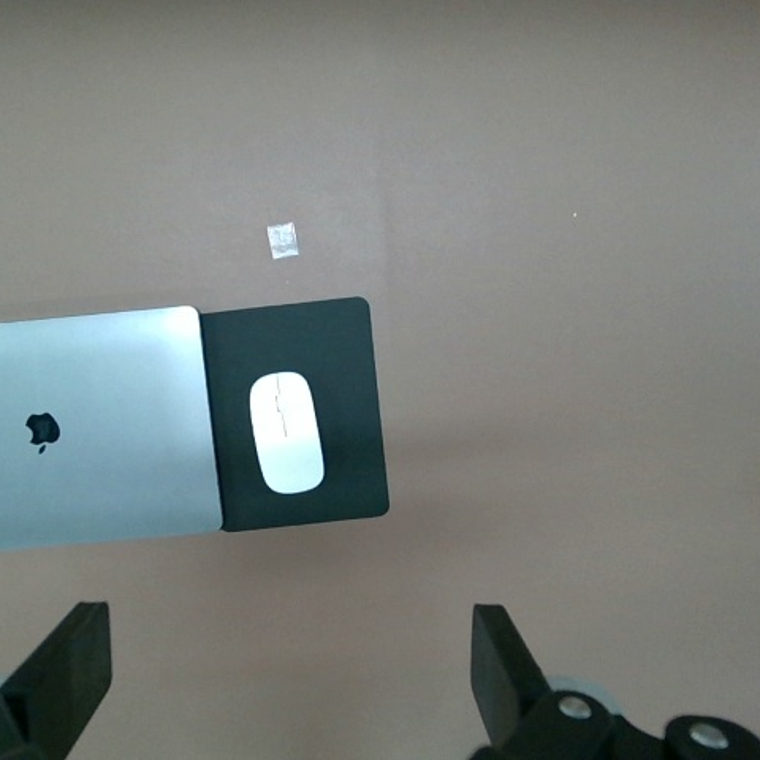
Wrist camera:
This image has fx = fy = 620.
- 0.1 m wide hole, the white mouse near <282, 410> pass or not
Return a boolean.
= True
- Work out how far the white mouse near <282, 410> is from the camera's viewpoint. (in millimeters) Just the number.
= 561
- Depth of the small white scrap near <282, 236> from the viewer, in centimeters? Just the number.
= 55
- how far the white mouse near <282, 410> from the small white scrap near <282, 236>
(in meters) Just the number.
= 0.16
